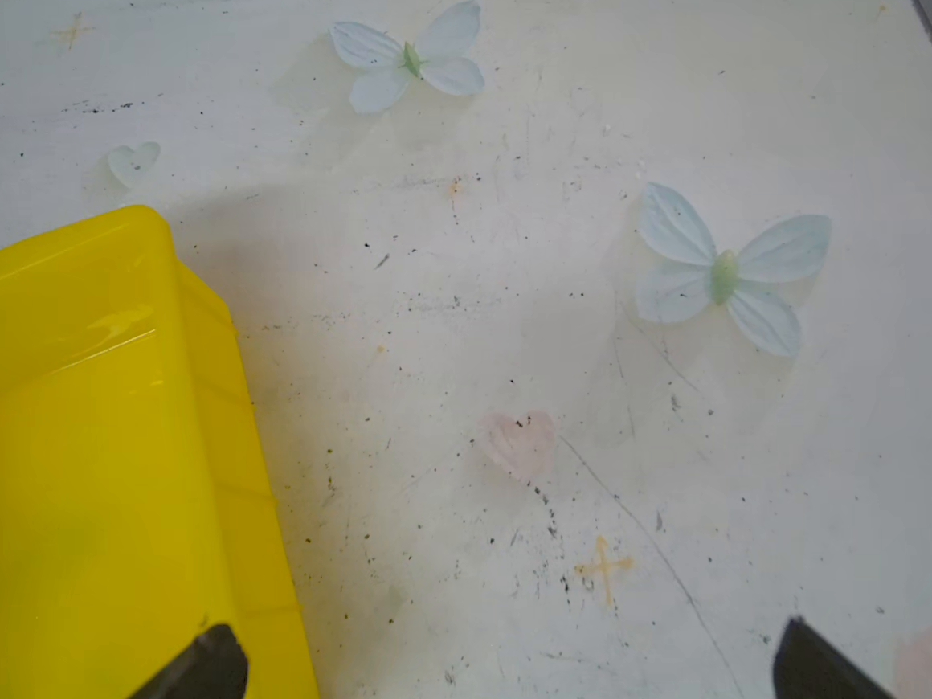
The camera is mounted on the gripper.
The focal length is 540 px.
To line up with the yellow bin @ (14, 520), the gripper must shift left.
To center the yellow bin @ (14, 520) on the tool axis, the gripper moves 23.7 cm to the left and 10.3 cm down.
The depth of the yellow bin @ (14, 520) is 26.3 cm.
